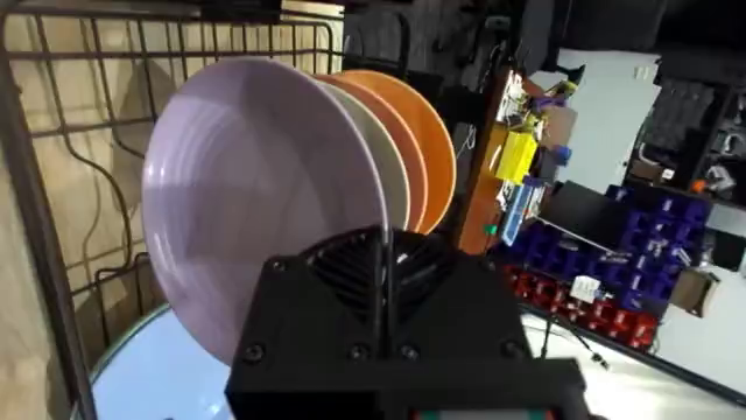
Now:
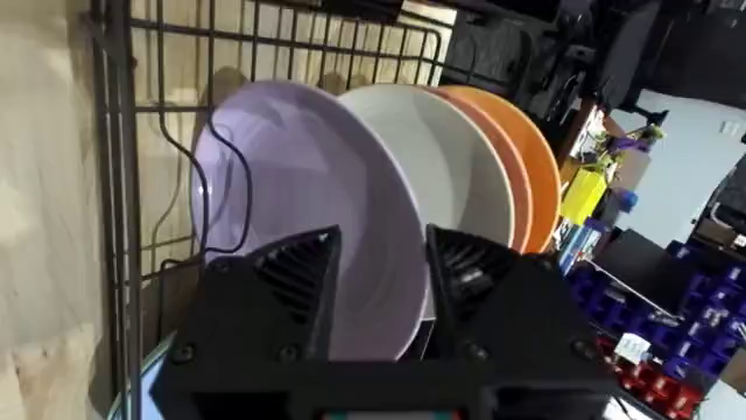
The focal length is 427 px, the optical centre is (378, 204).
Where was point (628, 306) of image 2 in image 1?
[581, 252]
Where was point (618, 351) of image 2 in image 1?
[574, 295]
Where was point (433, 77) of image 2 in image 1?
[332, 66]
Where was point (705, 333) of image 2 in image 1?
[651, 263]
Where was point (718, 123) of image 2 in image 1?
[631, 69]
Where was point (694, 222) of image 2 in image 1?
[625, 164]
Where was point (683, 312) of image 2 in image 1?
[629, 248]
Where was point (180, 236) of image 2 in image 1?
[111, 248]
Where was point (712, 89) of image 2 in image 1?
[619, 39]
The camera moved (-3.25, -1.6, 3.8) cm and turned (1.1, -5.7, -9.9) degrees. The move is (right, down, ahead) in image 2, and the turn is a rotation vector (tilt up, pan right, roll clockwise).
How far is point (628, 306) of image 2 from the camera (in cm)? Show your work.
In image 1: (581, 252)
Lens distortion: small
Corrected for the turn = (581, 252) rotated by (-1.1, 5.7, 9.9) degrees = (623, 303)
Parallax in x = 623 - 628 = -5 px, too small to triangulate
Depth by eye: about 441.8 cm
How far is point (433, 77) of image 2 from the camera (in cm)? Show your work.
In image 1: (332, 66)
Lens distortion: small
Corrected for the turn = (332, 66) rotated by (-1.1, 5.7, 9.9) degrees = (398, 73)
Parallax in x = 398 - 433 = -35 px
Pixels from centre = 398 - 378 = 20 px
Depth = (focal length * move right - pixels from centre * move ahead) / parallax = (427 * (-3.25) - 20 * 3.8) / (-35) = (-1387.75 - 76) / (-35) = -1463.75 / (-35) = 41.8 cm
